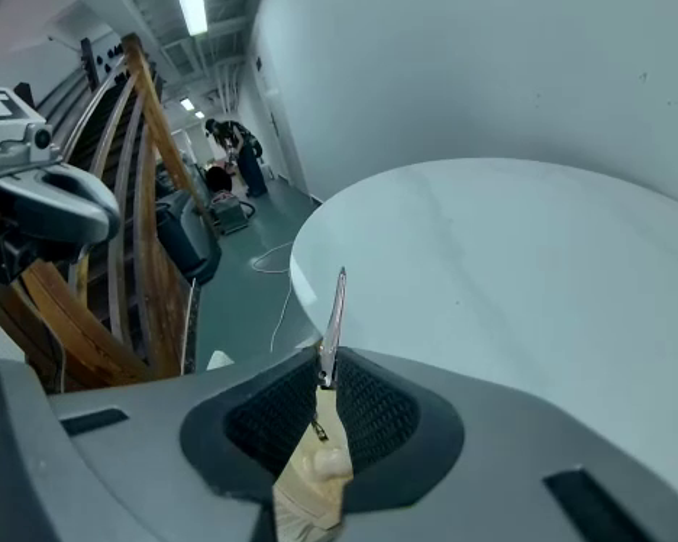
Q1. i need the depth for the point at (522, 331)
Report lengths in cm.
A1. 14.7

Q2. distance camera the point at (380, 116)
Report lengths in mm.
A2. 861

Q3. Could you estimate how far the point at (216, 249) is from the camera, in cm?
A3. 191.3

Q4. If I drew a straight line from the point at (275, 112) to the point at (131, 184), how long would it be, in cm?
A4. 195.2

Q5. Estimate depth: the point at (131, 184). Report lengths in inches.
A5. 42.8

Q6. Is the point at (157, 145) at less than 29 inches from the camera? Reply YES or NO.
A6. NO

